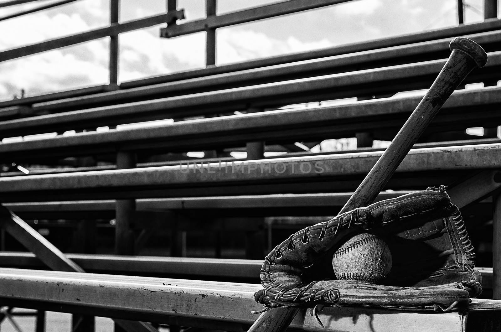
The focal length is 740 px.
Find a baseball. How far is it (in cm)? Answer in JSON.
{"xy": [363, 259], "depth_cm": 90.3}
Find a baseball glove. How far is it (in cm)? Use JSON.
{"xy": [410, 250], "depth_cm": 95.0}
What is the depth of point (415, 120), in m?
0.954
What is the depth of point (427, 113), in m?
0.953
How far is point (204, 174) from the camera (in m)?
1.267
